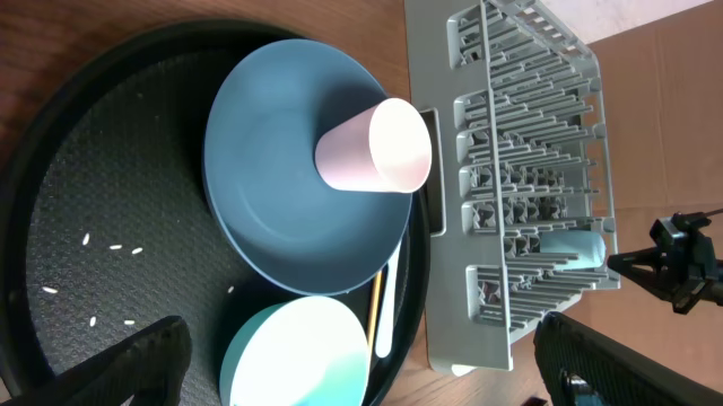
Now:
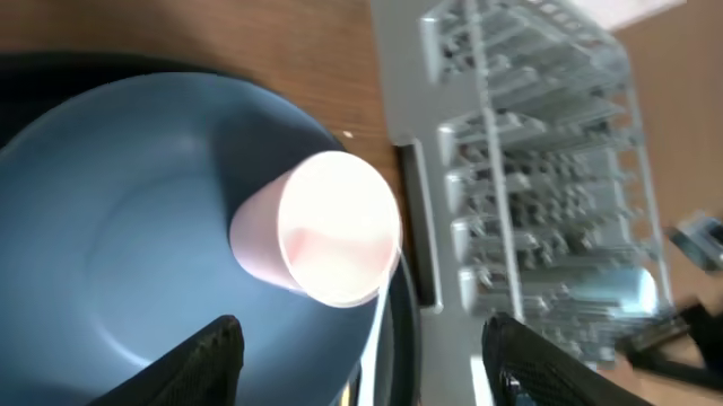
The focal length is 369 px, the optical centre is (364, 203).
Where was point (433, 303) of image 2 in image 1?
[440, 230]
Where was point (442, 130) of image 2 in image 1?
[456, 102]
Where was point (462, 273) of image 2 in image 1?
[463, 205]
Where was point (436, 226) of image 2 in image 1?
[446, 173]
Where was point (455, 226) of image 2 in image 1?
[461, 172]
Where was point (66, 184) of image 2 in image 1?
[239, 103]
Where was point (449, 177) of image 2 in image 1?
[458, 137]
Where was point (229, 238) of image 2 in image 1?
[315, 158]
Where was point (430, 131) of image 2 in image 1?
[447, 103]
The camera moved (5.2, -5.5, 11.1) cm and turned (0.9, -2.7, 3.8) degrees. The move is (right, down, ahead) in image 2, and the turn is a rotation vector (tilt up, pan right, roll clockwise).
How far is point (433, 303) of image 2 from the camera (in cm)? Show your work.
In image 1: (440, 230)
Lens distortion: small
Without the rotation = (440, 230) rotated by (-0.9, 2.7, -3.8) degrees = (460, 230)
Parallax in y = 230 - 303 = -73 px
Pixels from centre = 230 - 203 = 27 px
Depth = (focal length * move down - pixels from centre * move ahead) / parallax = (369 * (-5.5) - 27 * 11.1) / (-73) = (-2029.5 - 299.7) / (-73) = -2329.2 / (-73) = 31.9 cm
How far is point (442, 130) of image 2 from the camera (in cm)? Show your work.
In image 1: (456, 102)
Lens distortion: small
Without the rotation = (456, 102) rotated by (-0.9, 2.7, -3.8) degrees = (467, 100)
Parallax in y = 100 - 130 = -30 px
Pixels from centre = 100 - 203 = -103 px
Depth = (focal length * move down - pixels from centre * move ahead) / parallax = (369 * (-5.5) - (-103) * 11.1) / (-30) = (-2029.5 - (-1143.3)) / (-30) = -886.2 / (-30) = 29.5 cm
